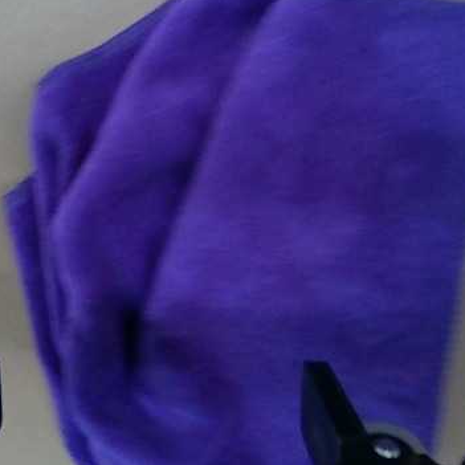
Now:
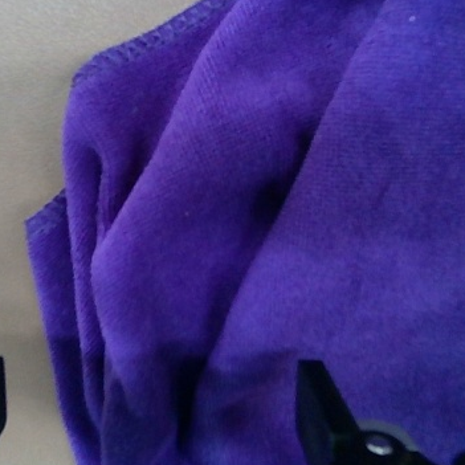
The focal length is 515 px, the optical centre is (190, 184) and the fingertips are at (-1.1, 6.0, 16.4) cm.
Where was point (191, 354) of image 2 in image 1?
[133, 297]
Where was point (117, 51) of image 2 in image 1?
[70, 63]
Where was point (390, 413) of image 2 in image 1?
[294, 344]
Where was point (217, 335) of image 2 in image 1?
[152, 281]
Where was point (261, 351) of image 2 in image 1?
[187, 292]
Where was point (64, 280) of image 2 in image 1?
[33, 242]
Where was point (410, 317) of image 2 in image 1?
[300, 265]
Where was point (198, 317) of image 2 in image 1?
[136, 267]
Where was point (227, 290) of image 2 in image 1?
[157, 245]
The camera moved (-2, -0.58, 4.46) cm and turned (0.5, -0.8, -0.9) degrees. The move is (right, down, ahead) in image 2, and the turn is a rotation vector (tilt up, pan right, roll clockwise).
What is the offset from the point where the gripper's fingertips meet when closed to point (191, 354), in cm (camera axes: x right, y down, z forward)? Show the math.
Same point in image 1: (133, 297)
Lens distortion: small
With the camera's turn undone = (133, 297) rotated by (-0.5, 0.8, 0.9) degrees = (138, 301)
Shift in x = 138 - 191 = -53 px
Pixels from centre = 138 - 190 = -52 px
Depth = (focal length × move right - pixels from centre × move ahead) / shift = (515 × (-2) - (-52) × 4.46) / (-53) = (-1030 - (-231.92)) / (-53) = -798.08 / (-53) = 15.1 cm
Right of the camera = (x - centre x) × depth / focal length = (191 - 190) × 15.1 / 515 = 0.0 cm
Down from the camera = (y - centre y) × depth / focal length = (354 - 184) × 15.1 / 515 = 5.0 cm
From the fingertips = (right, down, depth) - fingertips = (0.0, 5.0, 15.1) - (-1.1, 6.0, 16.4) = (1.1, -1.0, -1.3) cm
Between the fingers? maybe
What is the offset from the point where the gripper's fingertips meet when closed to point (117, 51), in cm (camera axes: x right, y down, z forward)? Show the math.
Same point in image 1: (70, 63)
Lens distortion: small
With the camera's turn undone = (70, 63) rotated by (-0.5, 0.8, 0.9) degrees = (80, 66)
Shift in x = 80 - 117 = -37 px
Pixels from centre = 80 - 190 = -110 px
Depth = (focal length × move right - pixels from centre × move ahead) / shift = (515 × (-2) - (-110) × 4.46) / (-37) = (-1030 - (-490.6)) / (-37) = -539.4 / (-37) = 14.6 cm
Right of the camera = (x - centre x) × depth / focal length = (117 - 190) × 14.6 / 515 = -2.1 cm
Down from the camera = (y - centre y) × depth / focal length = (51 - 184) × 14.6 / 515 = -3.8 cm
From the fingertips = (right, down, depth) - fingertips = (-2.1, -3.8, 14.6) - (-1.1, 6.0, 16.4) = (-1.0, -9.8, -1.8) cm
Between the fingers? no
